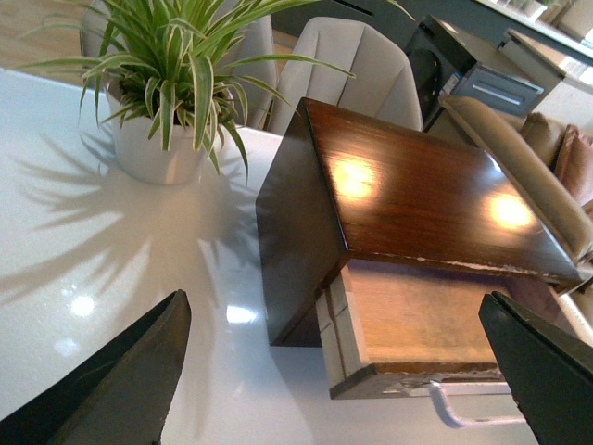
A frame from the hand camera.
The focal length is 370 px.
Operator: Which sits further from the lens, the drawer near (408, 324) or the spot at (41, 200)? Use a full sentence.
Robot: Comparing how far the spot at (41, 200) and the drawer near (408, 324) are from the camera, the farther is the spot at (41, 200).
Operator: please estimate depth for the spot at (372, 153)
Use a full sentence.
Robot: The image puts the spot at (372, 153) at a depth of 464mm.
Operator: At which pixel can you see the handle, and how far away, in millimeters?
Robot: (444, 406), 318mm
